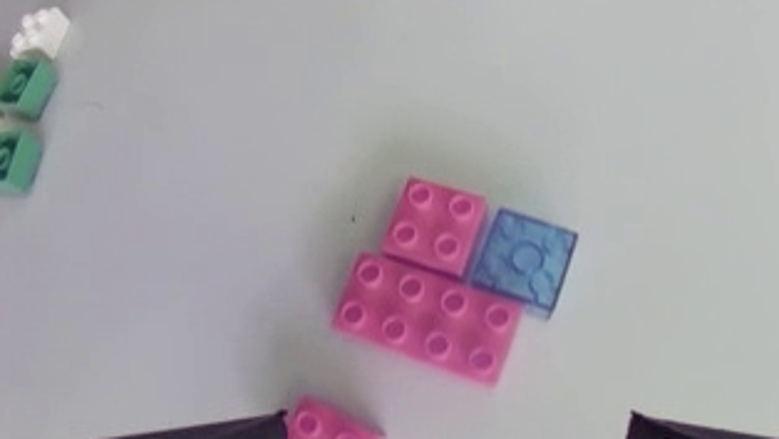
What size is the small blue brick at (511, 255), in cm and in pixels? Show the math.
True span ≈ 3.1 cm
Opposite edges: (482, 245), (564, 275)
Span in the image = √((564 - 482)² + (275 - 245)²) = 87 px
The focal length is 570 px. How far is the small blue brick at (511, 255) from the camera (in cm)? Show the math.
Depth = focal length · true span / span in the image = 570 · 3.1 / 87 = 20.3 cm
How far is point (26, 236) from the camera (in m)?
0.237
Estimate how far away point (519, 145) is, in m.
0.233
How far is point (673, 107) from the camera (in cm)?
23.5
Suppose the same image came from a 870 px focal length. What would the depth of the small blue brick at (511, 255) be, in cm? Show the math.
Depth = focal length · true span / span in the image = 870 · 3.1 / 87 = 31.0 cm
